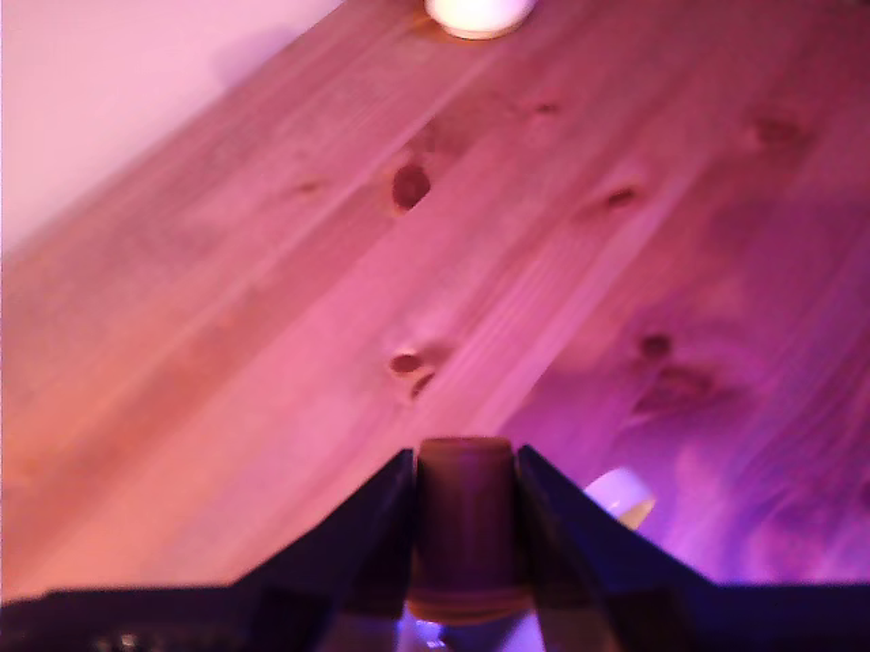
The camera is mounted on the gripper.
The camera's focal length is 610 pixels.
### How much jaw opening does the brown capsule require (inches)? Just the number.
0.7

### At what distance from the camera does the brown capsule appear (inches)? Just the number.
4.4

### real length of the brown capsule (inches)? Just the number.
1.3

